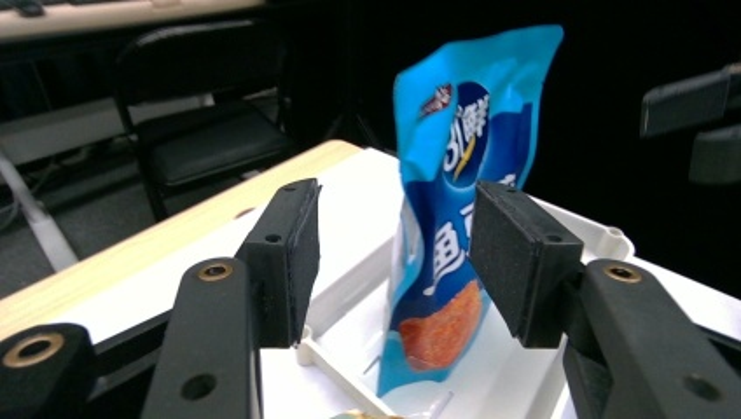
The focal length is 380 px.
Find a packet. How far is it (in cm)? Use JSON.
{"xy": [467, 95], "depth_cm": 22.5}
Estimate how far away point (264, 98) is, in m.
2.237
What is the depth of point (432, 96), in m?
0.178
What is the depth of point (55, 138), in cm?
136.0
